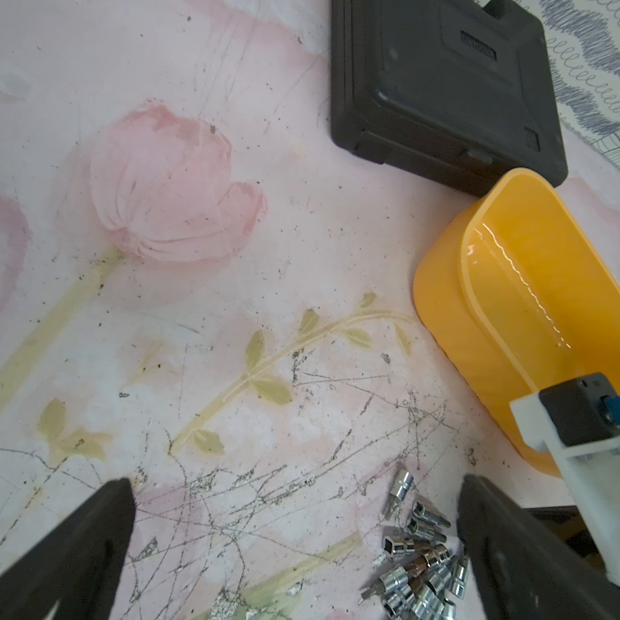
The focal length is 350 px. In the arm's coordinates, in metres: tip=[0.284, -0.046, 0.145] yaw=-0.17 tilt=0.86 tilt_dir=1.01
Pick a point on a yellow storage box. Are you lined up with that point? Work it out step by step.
Yellow storage box: pixel (525, 308)
Going straight down, the gripper lands at: (209, 456)
Error right in the image ≈ 0.311 m
Error up in the image ≈ 0.121 m
Image right, in the arm's axes = (cos(yaw), sin(yaw)) = (cos(-0.17), sin(-0.17)) = (0.986, -0.169)
Image up, in the arm's axes = (-sin(yaw), cos(yaw)) = (0.169, 0.986)
Move = error right × image right + error up × image up = 0.311 × (0.986, -0.169) + 0.121 × (0.169, 0.986) = (0.327, 0.067) m
New position = tip + move = (0.284, -0.046) + (0.327, 0.067) = (0.611, 0.021) m
Length of the move = √(0.327² + 0.067²) = 0.334 m
Lined up (within 0.02 m)? 0.334 ≥ 0.02, so no
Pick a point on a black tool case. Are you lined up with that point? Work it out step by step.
Black tool case: pixel (442, 89)
Going straight down, the gripper lands at: (209, 456)
Error right in the image ≈ 0.145 m
Error up in the image ≈ 0.247 m
Image right, in the arm's axes = (cos(yaw), sin(yaw)) = (cos(-0.17), sin(-0.17)) = (0.986, -0.169)
Image up, in the arm's axes = (-sin(yaw), cos(yaw)) = (0.169, 0.986)
Move = error right × image right + error up × image up = 0.145 × (0.986, -0.169) + 0.247 × (0.169, 0.986) = (0.185, 0.219) m
New position = tip + move = (0.284, -0.046) + (0.185, 0.219) = (0.469, 0.173) m
Length of the move = √(0.185² + 0.219²) = 0.287 m
Lined up (within 0.02 m)? 0.287 ≥ 0.02, so no
